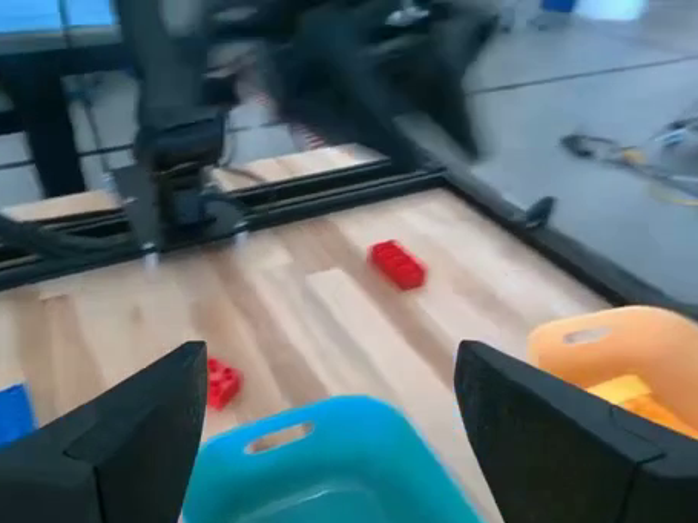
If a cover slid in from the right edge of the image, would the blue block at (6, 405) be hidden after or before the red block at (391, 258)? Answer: after
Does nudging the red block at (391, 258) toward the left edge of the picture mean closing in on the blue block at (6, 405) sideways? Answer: yes
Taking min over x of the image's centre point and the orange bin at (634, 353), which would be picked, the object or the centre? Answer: the centre
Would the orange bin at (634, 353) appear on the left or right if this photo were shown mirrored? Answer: left
